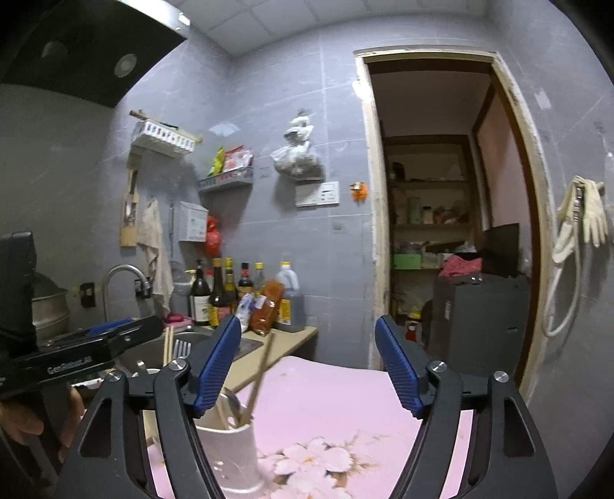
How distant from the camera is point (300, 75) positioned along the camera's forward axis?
896 mm

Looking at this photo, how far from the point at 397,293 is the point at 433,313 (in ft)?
1.87

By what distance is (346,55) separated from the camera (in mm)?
804

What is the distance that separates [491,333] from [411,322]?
2.793 feet

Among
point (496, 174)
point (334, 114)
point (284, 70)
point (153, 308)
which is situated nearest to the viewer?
point (153, 308)

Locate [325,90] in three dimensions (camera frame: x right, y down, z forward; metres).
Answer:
(0.095, -0.730, 0.849)

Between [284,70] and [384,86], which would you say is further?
[384,86]

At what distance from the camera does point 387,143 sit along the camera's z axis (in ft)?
6.26

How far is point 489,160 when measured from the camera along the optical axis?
4.179ft

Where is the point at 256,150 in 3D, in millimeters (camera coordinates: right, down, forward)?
(-220, -483, 987)

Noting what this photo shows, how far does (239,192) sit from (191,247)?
1.084ft

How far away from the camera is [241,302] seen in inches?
32.82

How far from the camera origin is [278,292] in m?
0.81

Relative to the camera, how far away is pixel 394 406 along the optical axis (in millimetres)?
343

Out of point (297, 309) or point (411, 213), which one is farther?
point (411, 213)

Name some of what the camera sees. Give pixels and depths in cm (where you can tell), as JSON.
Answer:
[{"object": "holder", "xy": [230, 453]}, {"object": "open doorway", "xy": [441, 215], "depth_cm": 178.6}]

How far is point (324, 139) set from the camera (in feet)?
2.81

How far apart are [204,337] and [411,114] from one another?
2.29 m
